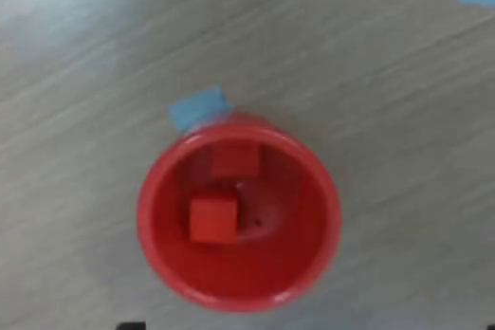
I'm curious how wide the red cup at 239,164 is. Report lengths in centimetres. Approximately 9 cm
What's the distance from my viewpoint to the red cup at 239,164 (centimetres)? Approximately 32 cm
